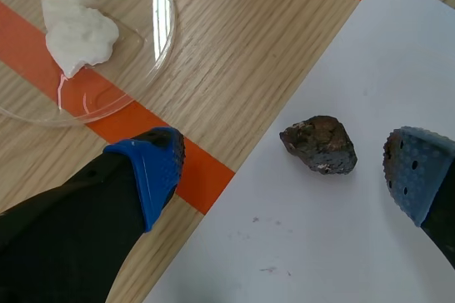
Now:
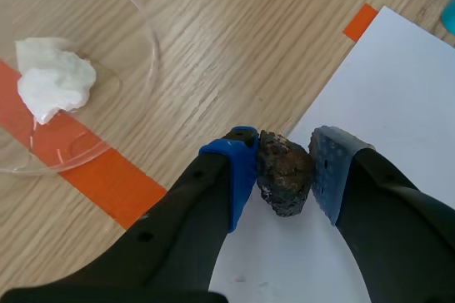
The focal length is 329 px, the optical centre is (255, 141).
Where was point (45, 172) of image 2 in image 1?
[73, 123]
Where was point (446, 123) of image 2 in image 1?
[447, 78]
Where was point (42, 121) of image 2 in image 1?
[68, 75]
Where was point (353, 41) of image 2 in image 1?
[359, 1]
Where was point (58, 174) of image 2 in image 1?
[85, 125]
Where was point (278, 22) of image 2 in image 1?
out of view
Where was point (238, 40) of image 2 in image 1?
[252, 0]
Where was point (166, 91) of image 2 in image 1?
[185, 48]
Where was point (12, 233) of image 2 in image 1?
[45, 179]
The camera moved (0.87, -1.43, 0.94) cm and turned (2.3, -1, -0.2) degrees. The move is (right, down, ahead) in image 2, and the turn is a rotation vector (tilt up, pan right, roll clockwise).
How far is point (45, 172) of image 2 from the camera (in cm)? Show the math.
In image 1: (73, 123)
Lens distortion: small
Without the rotation = (73, 123) rotated by (-2.3, 1, 0.2) degrees = (81, 136)
Disparity in x = 81 - 45 = 36 px
Pixels from centre = 81 - 255 = -174 px
Depth = (focal length * move right - pixels from centre * move ahead) / disparity = (329 * 0.87 - (-174) * 0.94) / 36 = (286.23 - (-163.56)) / 36 = 449.79 / 36 = 12.5 cm
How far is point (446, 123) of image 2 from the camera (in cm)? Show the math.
In image 1: (447, 78)
Lens distortion: small
Without the rotation = (447, 78) rotated by (-2.3, 1, 0.2) degrees = (454, 92)
Disparity in y = 92 - 123 = -31 px
Pixels from centre = 92 - 141 = -49 px
Depth = (focal length * move down - pixels from centre * move ahead) / disparity = (329 * (-1.43) - (-49) * 0.94) / (-31) = (-470.47 - (-46.06)) / (-31) = -424.41 / (-31) = 13.7 cm
